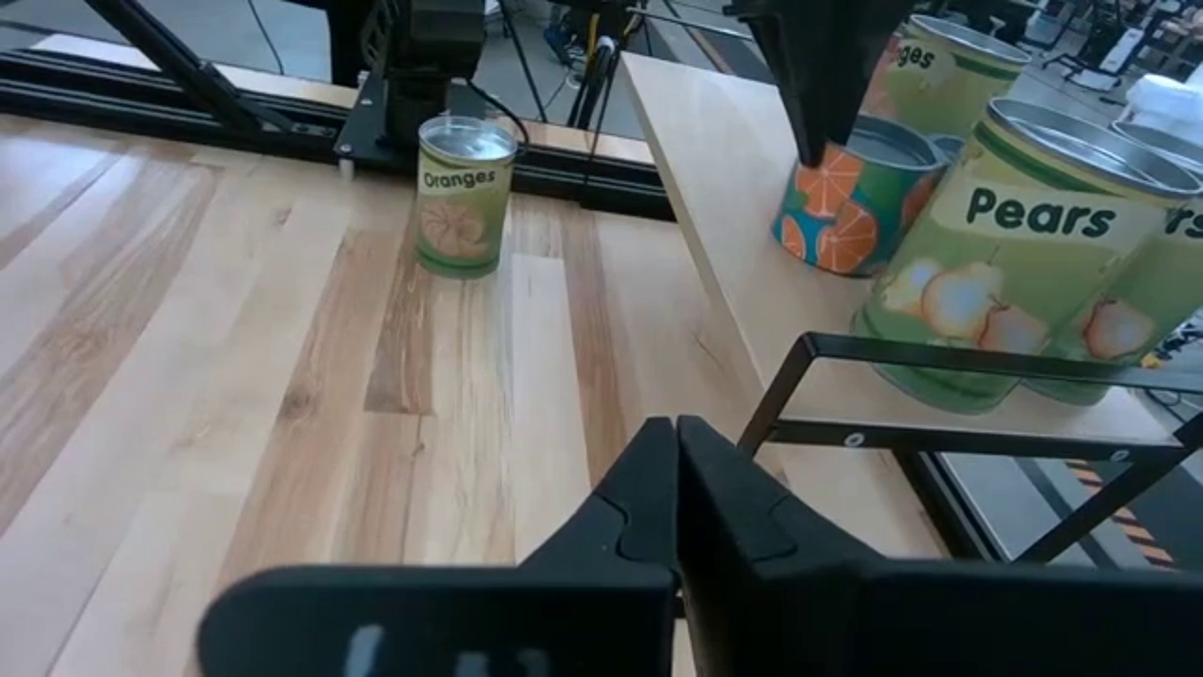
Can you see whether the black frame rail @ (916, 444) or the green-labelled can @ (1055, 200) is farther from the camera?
the black frame rail
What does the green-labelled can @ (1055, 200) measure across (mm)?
60 millimetres
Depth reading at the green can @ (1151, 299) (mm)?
225 millimetres
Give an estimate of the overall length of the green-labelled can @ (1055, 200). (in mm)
90 millimetres
